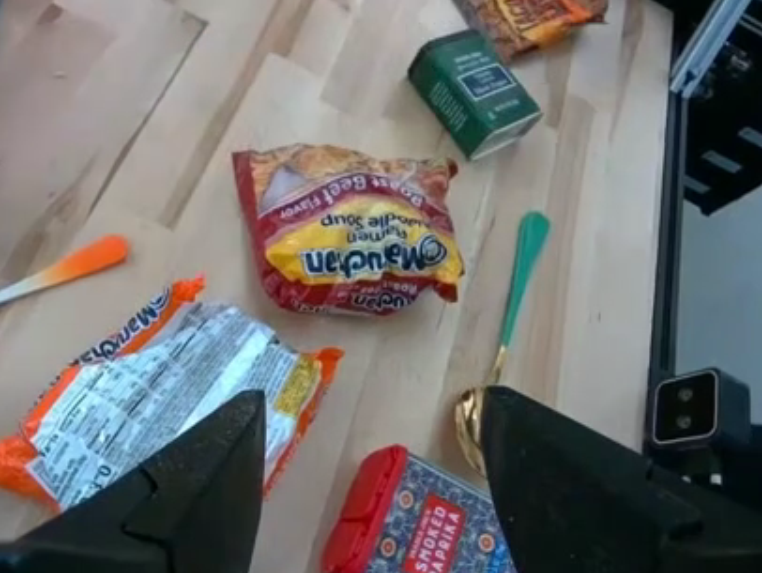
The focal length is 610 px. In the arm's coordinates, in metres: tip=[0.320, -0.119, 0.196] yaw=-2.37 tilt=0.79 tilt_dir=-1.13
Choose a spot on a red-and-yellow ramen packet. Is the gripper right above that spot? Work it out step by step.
Red-and-yellow ramen packet: at (346, 230)
Where the gripper would land: (210, 503)
Error right in the image ≈ 0.057 m
Error up in the image ≈ 0.138 m
Image right, in the arm's axes = (cos(yaw), sin(yaw)) = (cos(-2.37), sin(-2.37)) = (-0.717, -0.697)
Image up, in the arm's axes = (-sin(yaw), cos(yaw)) = (0.697, -0.717)
Move = error right · image right + error up · image up = 0.057 · (-0.717, -0.697) + 0.138 · (0.697, -0.717) = (0.055, -0.139) m
Target = tip + move = (0.320, -0.119) + (0.055, -0.139) = (0.375, -0.258) m
Length of the move = √(0.055² + (-0.139)²) = 0.149 m
Lined up (within 0.02 m)? 0.149 ≥ 0.02, so no
